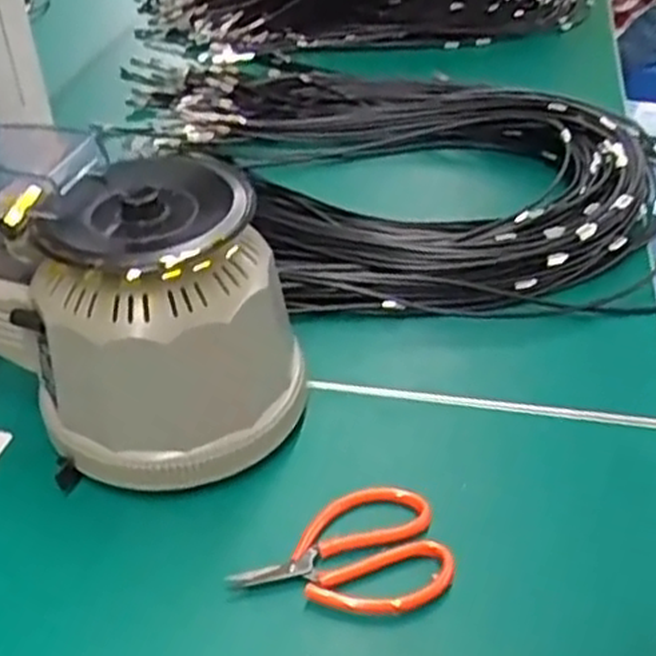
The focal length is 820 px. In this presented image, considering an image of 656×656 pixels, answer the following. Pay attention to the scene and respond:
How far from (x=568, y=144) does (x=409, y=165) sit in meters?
0.15

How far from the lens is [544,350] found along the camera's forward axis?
0.58 metres

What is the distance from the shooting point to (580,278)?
0.62m

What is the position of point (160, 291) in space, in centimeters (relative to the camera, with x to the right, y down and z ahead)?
(-8.5, -1.8, 41.8)

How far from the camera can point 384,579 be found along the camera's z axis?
41.8 cm

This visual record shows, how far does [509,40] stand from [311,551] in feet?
2.65

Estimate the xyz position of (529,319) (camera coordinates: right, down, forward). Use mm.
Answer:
(141, -5, 581)

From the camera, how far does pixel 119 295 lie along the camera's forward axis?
16.42 inches

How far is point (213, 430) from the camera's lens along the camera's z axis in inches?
17.80

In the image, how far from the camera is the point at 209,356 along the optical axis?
431 mm

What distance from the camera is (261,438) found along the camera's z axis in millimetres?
476

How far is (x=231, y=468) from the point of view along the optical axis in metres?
0.47

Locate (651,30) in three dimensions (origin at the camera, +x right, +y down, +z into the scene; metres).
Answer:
(0.593, -0.544, 1.577)

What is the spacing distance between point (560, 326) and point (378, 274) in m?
0.13

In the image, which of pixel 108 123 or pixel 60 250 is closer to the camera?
pixel 60 250

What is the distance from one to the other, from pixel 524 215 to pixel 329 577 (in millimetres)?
352

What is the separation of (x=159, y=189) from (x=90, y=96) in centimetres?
55.6

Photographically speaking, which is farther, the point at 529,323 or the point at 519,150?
the point at 519,150

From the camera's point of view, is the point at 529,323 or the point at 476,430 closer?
the point at 476,430

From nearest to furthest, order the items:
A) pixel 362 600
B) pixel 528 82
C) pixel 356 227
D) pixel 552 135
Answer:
pixel 362 600 < pixel 356 227 < pixel 552 135 < pixel 528 82

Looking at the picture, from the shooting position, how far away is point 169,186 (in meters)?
0.47

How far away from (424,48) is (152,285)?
2.312ft

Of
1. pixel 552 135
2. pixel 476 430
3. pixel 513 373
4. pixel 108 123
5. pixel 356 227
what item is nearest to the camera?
pixel 476 430
